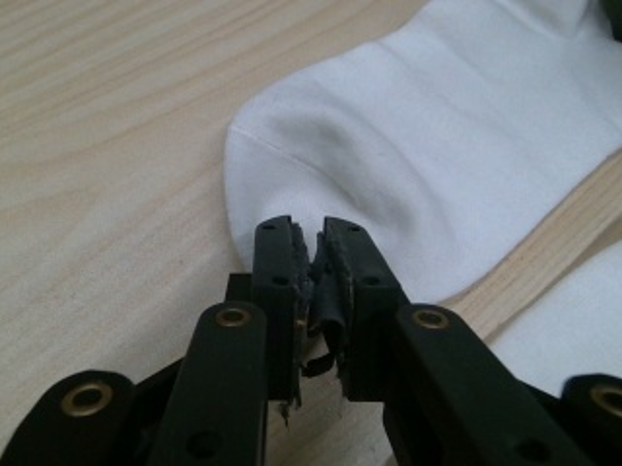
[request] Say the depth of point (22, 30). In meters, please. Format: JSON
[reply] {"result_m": 0.135}
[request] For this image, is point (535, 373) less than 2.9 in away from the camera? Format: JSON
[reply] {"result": false}
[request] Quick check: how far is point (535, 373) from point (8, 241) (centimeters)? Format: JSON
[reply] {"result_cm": 14.1}
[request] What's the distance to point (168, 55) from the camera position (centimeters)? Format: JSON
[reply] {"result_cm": 14.0}
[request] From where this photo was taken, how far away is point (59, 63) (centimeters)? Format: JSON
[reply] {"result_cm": 13.2}
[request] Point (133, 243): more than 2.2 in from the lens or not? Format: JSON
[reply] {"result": true}
